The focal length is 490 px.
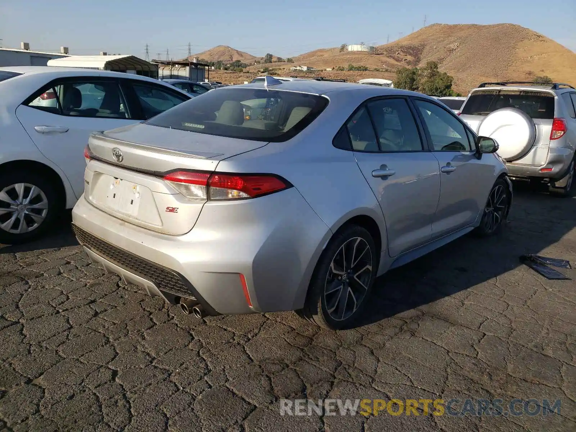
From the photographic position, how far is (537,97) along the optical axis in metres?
7.88

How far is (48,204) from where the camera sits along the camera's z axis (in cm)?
465

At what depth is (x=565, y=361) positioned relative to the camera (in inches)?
125

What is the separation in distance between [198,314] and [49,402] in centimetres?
88

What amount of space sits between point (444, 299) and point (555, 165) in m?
4.70

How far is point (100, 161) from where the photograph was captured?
3230 millimetres

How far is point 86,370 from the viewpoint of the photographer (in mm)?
2771

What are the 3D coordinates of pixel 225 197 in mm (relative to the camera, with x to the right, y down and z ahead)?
(-337, -100, 2646)

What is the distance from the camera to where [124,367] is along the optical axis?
283 centimetres

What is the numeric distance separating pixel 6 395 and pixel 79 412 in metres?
0.43

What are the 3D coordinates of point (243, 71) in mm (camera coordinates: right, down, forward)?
(-6158, -20021, 67938)

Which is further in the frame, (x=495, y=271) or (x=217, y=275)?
(x=495, y=271)

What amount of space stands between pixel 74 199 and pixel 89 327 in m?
1.97

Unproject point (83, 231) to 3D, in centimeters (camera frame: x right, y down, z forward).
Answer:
(-138, 11, 331)

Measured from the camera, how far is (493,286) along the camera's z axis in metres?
4.38

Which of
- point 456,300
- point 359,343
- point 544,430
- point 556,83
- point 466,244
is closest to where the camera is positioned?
point 544,430

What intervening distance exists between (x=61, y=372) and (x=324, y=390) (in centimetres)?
148

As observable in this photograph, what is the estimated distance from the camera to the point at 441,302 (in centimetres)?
398

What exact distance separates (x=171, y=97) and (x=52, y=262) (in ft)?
8.40

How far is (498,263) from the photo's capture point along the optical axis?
4957 mm

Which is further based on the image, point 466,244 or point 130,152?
point 466,244

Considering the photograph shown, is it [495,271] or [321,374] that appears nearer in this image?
[321,374]

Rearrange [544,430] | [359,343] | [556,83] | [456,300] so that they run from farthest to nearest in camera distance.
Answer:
[556,83] > [456,300] > [359,343] > [544,430]
